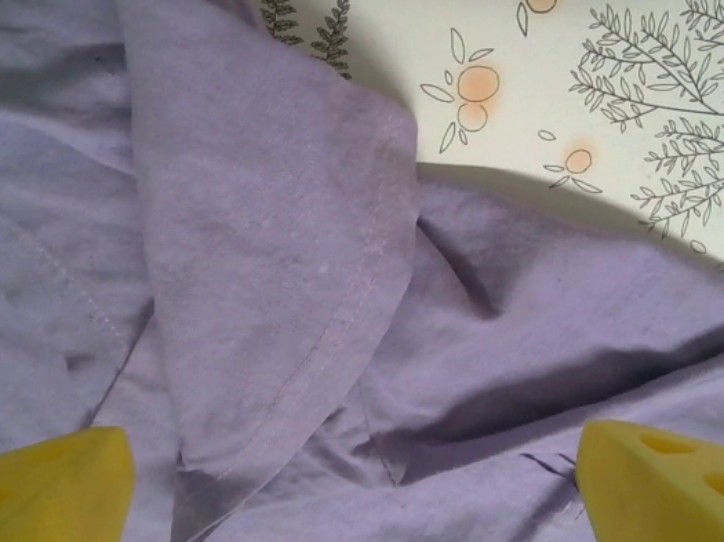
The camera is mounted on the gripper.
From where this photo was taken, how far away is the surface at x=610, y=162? 17.6 centimetres.
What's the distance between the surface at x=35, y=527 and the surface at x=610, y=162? 17.8 centimetres.
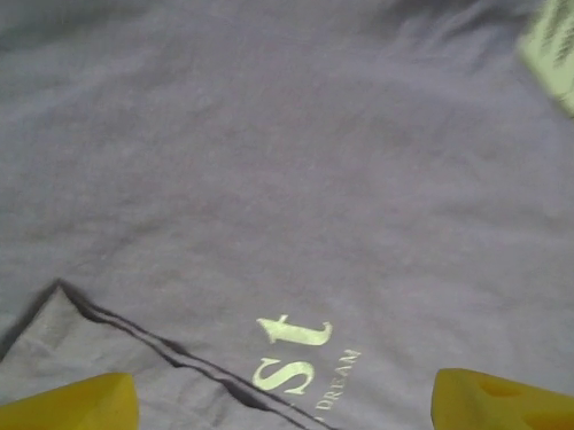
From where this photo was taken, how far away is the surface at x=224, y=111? 17.6 centimetres.
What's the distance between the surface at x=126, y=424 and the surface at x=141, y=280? 10.6 centimetres.
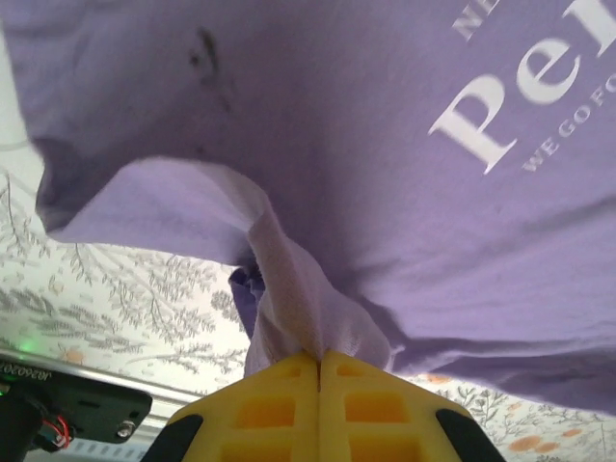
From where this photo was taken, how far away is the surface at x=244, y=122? 17.6 centimetres.
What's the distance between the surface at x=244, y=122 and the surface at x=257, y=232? 7.0 centimetres.
